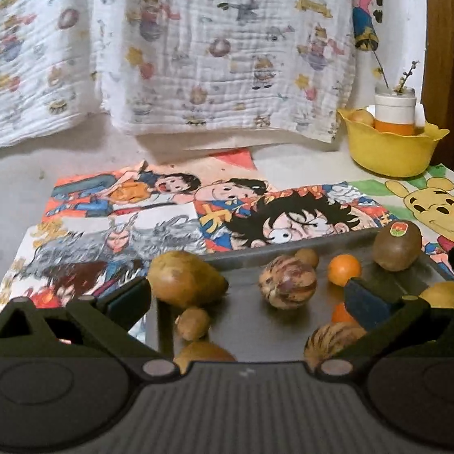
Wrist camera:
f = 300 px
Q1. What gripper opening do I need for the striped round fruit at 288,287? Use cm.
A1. 5 centimetres

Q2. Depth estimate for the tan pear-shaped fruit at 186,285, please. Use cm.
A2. 24 centimetres

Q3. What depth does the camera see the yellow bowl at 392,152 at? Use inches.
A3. 19 inches

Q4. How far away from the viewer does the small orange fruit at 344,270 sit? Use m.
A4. 0.28 metres

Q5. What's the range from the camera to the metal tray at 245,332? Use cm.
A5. 25 centimetres

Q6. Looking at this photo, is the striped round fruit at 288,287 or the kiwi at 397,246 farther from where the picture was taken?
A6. The kiwi

